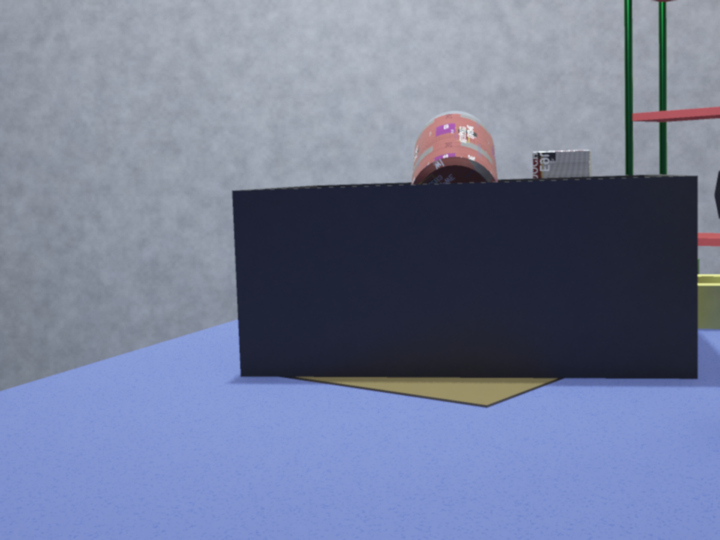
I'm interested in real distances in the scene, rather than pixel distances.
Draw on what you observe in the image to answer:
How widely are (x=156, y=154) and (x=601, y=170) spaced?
1.634 metres

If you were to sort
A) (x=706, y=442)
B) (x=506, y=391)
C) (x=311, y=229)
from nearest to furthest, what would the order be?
1. (x=706, y=442)
2. (x=506, y=391)
3. (x=311, y=229)

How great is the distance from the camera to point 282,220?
2.822ft

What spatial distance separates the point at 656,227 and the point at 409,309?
0.720 feet

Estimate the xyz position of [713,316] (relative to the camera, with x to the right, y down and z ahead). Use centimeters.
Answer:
(38.6, 5.1, 105.0)

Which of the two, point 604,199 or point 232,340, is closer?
point 604,199

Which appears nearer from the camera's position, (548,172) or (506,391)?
(506,391)

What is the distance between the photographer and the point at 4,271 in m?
3.573

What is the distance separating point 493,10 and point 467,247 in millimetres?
2834

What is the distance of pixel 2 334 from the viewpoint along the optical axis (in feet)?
11.796

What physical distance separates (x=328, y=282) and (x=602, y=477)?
1.166ft

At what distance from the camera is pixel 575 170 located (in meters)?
1.168

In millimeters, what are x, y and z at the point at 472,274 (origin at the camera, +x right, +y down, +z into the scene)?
(98, 4, 834)

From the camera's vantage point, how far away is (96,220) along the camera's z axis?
11.664 ft

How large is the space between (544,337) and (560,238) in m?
0.086

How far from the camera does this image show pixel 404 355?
2.796 ft

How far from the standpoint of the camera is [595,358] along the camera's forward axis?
32.37 inches

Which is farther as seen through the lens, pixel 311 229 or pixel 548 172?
pixel 548 172

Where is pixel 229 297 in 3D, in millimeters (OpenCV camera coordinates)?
(-484, 102, 3584)

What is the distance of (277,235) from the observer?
0.862 metres

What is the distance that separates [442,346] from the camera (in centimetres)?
84.5

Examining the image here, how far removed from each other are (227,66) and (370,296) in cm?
280.1

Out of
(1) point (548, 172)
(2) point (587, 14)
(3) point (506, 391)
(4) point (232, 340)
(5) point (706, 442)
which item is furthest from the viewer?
(2) point (587, 14)
